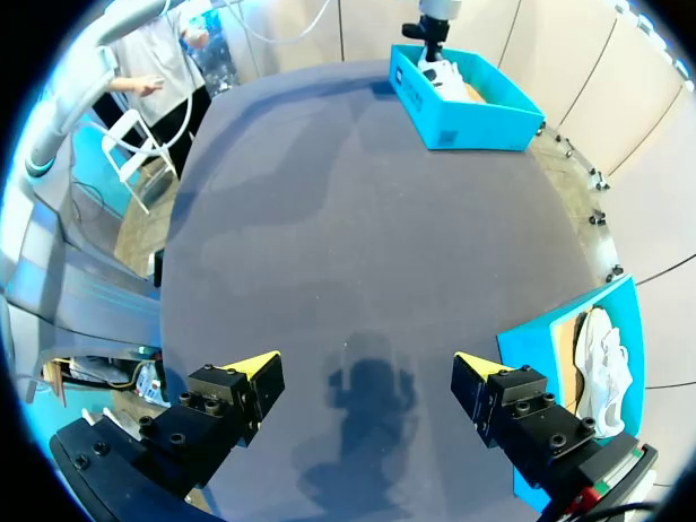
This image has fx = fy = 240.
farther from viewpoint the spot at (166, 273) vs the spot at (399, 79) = the spot at (399, 79)
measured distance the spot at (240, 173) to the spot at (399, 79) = 0.49 m
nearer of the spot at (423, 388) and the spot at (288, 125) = the spot at (423, 388)
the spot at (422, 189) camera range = 0.44 m
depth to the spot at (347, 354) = 0.34 m
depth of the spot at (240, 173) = 0.50 m
